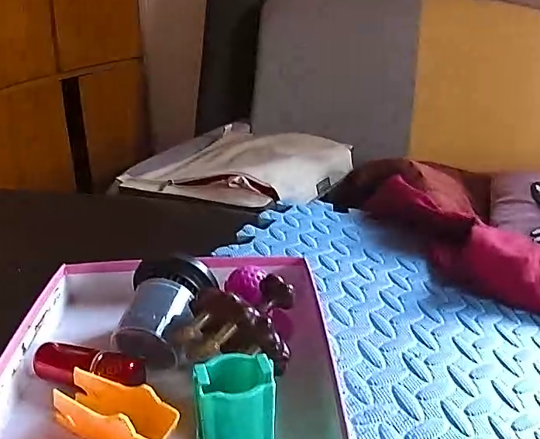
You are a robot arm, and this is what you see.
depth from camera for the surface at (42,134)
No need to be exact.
Its depth is about 1154 mm.
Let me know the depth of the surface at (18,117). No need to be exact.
Roughly 1071 mm from the viewpoint.
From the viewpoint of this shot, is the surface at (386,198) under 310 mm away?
No.
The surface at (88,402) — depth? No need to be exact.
I'd say 229 mm.
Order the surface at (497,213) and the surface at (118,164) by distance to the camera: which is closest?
That would be the surface at (497,213).
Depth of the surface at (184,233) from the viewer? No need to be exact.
I'd say 511 mm.
